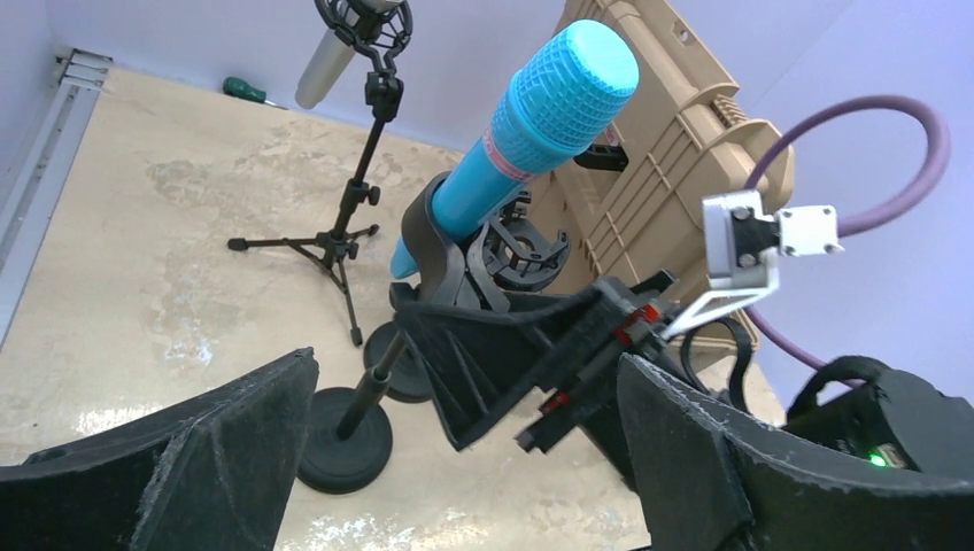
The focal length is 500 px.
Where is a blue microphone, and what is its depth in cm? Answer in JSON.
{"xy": [573, 86], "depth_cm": 18.9}
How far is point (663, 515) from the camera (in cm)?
10.7
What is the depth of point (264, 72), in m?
0.765
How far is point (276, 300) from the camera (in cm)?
57.6
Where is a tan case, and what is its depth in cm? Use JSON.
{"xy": [695, 144], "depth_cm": 43.3}
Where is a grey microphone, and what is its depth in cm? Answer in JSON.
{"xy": [333, 56], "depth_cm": 47.6}
